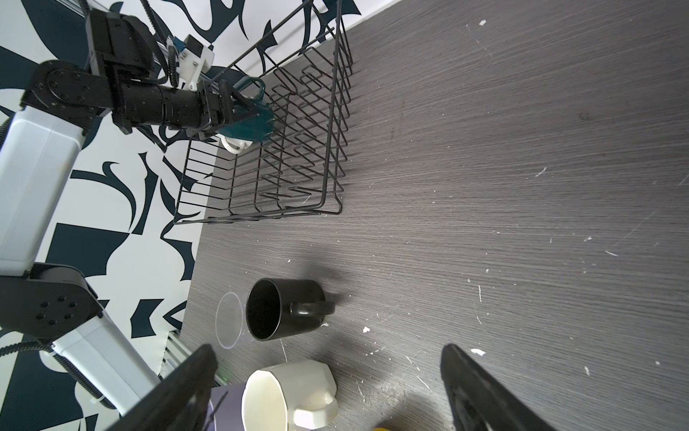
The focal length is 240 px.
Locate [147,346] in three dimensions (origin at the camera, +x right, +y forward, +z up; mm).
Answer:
(-506, 663, -331)

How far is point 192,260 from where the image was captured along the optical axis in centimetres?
75.8

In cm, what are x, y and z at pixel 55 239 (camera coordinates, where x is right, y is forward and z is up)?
(-61.3, 53.4, -4.4)

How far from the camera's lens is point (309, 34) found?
563mm

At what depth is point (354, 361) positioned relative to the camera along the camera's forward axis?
0.346 meters

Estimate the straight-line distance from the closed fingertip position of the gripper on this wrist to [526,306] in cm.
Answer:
24.4

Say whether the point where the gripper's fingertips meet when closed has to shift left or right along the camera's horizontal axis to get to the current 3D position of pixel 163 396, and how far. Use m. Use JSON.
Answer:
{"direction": "left", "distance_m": 0.049}

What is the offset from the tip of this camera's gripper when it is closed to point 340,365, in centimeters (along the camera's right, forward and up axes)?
(0.8, 26.5, -15.4)

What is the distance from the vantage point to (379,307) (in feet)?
1.109

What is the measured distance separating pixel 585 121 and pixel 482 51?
15.0 centimetres

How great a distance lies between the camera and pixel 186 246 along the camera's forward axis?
2.409ft

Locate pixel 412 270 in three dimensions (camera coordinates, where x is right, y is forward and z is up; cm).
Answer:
(10.8, 31.9, -6.6)

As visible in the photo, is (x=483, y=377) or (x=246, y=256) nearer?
(x=483, y=377)

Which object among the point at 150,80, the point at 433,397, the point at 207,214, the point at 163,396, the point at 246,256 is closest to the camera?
the point at 163,396

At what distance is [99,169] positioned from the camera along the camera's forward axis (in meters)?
0.586

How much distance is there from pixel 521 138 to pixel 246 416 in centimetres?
34.3

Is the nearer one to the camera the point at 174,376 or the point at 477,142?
the point at 174,376

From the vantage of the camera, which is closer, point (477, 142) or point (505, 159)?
point (505, 159)

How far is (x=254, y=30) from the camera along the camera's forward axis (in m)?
0.580

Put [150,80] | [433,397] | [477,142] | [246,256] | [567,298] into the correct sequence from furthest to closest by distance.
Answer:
[246,256]
[150,80]
[477,142]
[433,397]
[567,298]

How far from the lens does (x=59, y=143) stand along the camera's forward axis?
0.289 meters

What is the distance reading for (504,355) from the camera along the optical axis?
0.245 metres

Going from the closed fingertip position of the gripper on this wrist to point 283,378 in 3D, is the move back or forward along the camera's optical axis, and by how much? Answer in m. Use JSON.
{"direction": "forward", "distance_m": 0.201}

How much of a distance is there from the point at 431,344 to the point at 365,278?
115 millimetres

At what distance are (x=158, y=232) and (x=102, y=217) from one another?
12.2 cm

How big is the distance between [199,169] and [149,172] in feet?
0.423

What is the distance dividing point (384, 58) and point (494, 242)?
0.337 meters
